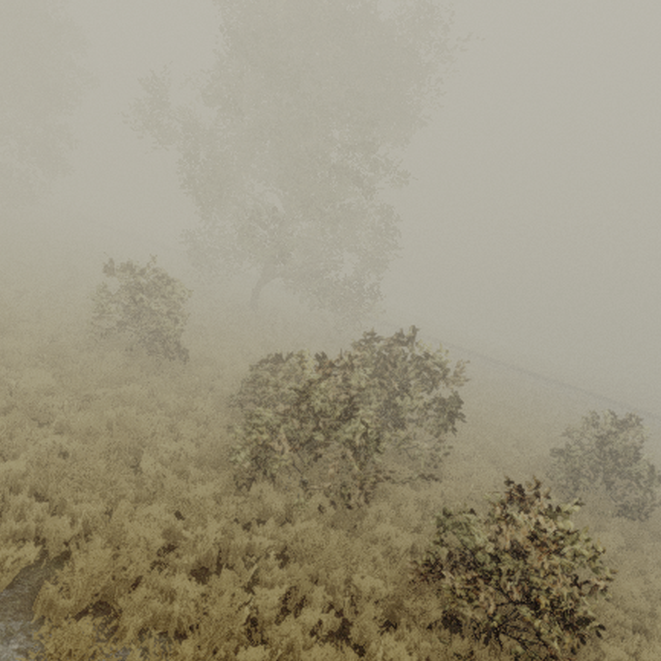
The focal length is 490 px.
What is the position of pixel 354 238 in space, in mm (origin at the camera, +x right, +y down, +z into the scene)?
(1494, -5197, 27675)

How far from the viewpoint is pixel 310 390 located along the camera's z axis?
1022 cm

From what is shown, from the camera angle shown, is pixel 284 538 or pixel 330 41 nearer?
pixel 284 538

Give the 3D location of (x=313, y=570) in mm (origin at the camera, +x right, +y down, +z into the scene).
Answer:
(-225, 3669, 7540)

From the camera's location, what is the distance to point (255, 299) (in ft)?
93.0

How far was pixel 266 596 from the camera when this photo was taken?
6.41 meters

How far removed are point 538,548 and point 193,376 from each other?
1065 centimetres

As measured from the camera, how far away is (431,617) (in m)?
6.74

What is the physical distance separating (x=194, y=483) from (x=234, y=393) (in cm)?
440

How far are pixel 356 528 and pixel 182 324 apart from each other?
808 cm

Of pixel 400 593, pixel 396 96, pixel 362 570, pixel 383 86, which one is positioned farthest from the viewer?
pixel 396 96

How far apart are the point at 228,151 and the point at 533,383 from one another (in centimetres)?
2615

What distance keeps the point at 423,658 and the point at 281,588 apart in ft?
6.86

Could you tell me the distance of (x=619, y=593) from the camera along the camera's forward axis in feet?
28.2

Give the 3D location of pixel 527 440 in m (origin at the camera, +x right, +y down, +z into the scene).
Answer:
(7.43, 4.12, 17.71)

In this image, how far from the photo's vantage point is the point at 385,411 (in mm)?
11211

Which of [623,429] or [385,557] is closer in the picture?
[385,557]

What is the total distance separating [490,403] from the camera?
2285 cm

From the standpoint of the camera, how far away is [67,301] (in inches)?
742

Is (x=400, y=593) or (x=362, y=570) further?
(x=362, y=570)

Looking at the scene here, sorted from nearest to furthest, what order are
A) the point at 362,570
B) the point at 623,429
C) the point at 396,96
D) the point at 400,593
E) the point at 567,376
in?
the point at 400,593 → the point at 362,570 → the point at 623,429 → the point at 396,96 → the point at 567,376

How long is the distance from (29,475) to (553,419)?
23.2 metres
